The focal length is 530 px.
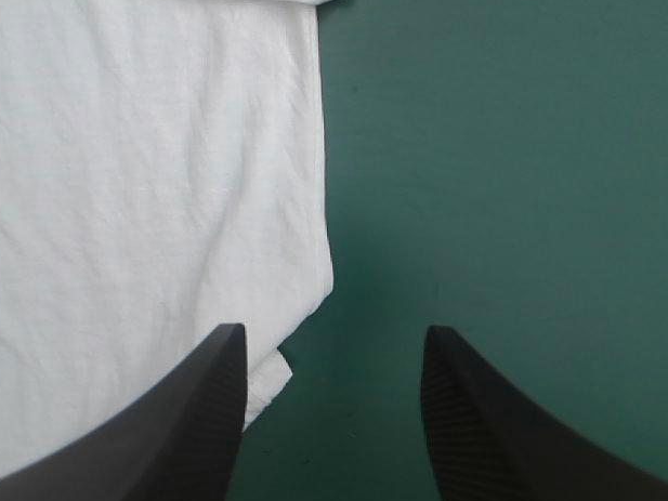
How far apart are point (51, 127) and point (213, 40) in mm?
86

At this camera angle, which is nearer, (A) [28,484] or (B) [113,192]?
(A) [28,484]

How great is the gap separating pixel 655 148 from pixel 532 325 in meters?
0.10

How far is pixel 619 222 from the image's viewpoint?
25.7 centimetres

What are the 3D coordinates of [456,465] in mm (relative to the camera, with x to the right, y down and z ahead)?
(22, 38, 99)

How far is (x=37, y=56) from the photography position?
245 mm

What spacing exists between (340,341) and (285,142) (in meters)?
0.10

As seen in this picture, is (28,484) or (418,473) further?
(418,473)

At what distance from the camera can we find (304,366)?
0.26 metres

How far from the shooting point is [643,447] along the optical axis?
0.857 feet

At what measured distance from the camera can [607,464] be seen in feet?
0.23

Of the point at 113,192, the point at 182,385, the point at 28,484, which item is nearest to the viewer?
the point at 28,484

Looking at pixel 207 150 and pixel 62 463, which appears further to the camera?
pixel 207 150

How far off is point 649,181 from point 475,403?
0.22m

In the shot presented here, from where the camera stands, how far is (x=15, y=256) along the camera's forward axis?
0.829ft

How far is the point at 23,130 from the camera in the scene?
248 mm

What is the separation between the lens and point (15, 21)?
247mm

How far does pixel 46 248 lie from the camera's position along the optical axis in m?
0.25

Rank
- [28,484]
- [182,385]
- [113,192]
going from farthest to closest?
[113,192] > [182,385] > [28,484]

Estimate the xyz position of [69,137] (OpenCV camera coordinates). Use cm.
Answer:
(-12.3, -5.3, 24.8)

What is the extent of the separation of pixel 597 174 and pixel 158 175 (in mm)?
208

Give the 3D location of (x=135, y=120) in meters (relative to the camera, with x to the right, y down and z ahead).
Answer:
(-0.093, -0.061, 0.248)

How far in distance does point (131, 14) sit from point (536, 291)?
0.23m
